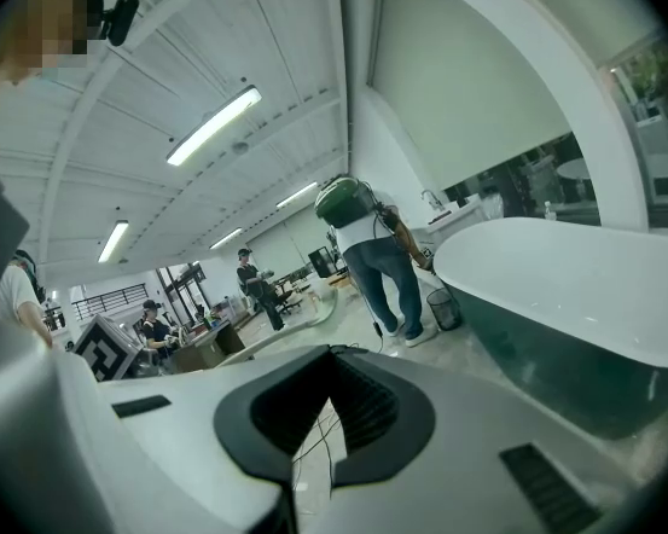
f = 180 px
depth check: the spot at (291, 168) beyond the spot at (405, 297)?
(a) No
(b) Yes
b
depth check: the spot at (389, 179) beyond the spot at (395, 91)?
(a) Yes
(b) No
a
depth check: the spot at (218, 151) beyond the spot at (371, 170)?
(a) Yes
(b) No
b
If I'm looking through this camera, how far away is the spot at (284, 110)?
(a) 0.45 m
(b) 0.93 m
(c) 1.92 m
c
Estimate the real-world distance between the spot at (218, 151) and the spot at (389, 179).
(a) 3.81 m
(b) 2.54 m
b
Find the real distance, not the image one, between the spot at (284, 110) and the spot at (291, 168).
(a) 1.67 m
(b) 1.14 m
a
